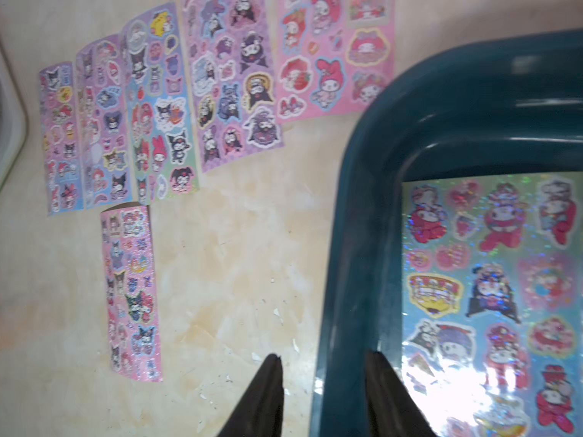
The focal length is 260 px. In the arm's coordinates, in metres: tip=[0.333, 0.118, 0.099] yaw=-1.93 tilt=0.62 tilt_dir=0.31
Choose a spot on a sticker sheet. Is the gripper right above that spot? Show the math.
Sticker sheet: pixel (124, 223)
Where the gripper would land: (351, 334)
Offset right in the image: about -0.269 m
Offset up in the image: about 0.048 m
Image right, in the arm's axes = (cos(yaw), sin(yaw)) = (cos(-1.93), sin(-1.93)) = (-0.352, -0.936)
Image up, in the arm's axes = (-sin(yaw), cos(yaw)) = (0.936, -0.352)
Move = offset right * image right + offset up * image up = -0.269 * (-0.352, -0.936) + 0.048 * (0.936, -0.352) = (0.140, 0.235) m
Target = tip + move = (0.333, 0.118) + (0.140, 0.235) = (0.473, 0.353) m
Length of the move = sqrt(0.140^2 + 0.235^2) = 0.274 m
Lined up (within 0.02 m)? 0.274 >= 0.02, so no
